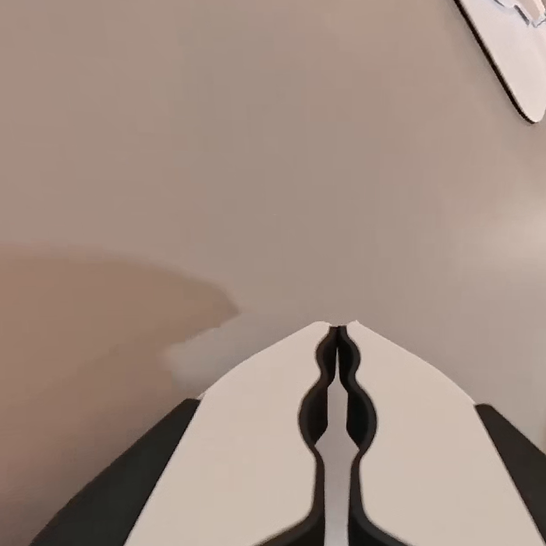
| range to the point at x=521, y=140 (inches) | 13.1 |
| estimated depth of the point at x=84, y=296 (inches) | 5.1 |
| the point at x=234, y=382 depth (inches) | 4.0 |
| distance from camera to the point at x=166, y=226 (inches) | 5.9 |
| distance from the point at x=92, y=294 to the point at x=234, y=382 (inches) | 2.0 |
